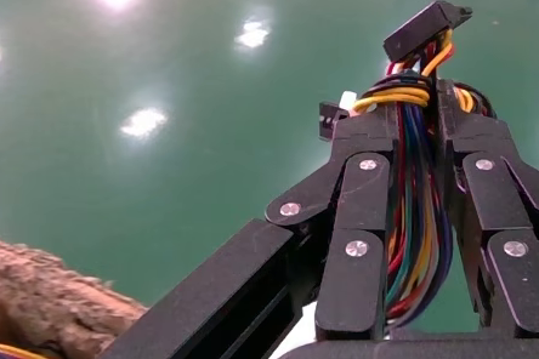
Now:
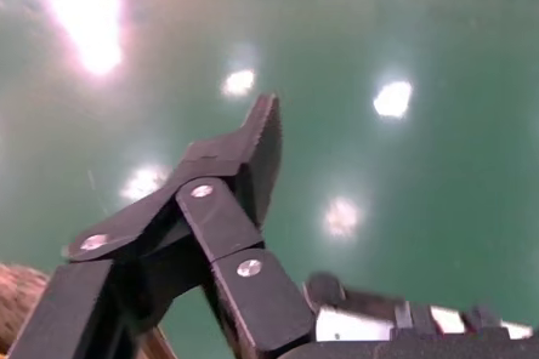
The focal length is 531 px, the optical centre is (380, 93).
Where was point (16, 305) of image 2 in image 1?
[31, 287]
